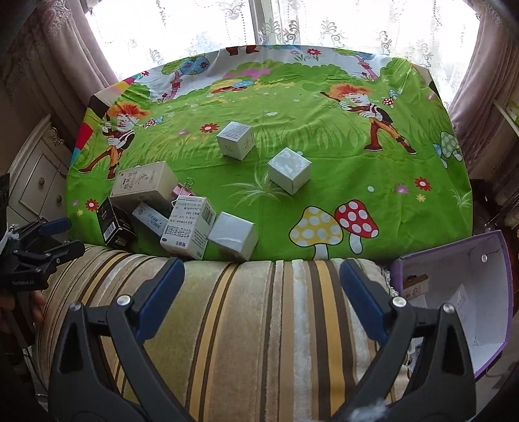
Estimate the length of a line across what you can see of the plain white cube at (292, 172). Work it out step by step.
Actual span ≈ 5.3 cm
Edge pixels: (273, 158), (306, 182)
Span in pixels = √((306 − 273)² + (182 − 158)²) = 41 px
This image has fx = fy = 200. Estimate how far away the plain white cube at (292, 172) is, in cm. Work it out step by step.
Distance from the camera = focal length × actual span / span in pixels = 200 × 5.3 / 41 = 25.9 cm
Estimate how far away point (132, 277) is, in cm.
16.5
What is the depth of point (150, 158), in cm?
34.5
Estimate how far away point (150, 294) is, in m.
0.072
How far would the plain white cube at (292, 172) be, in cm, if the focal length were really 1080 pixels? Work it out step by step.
Distance from the camera = focal length × actual span / span in pixels = 1080 × 5.3 / 41 = 139.6 cm
